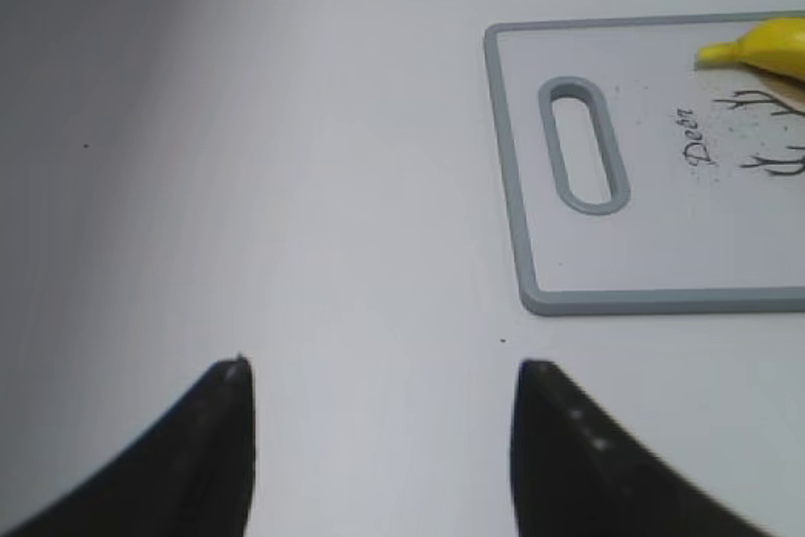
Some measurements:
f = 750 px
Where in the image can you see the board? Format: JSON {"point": [641, 256]}
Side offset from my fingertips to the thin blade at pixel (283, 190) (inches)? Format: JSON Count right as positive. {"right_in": null}
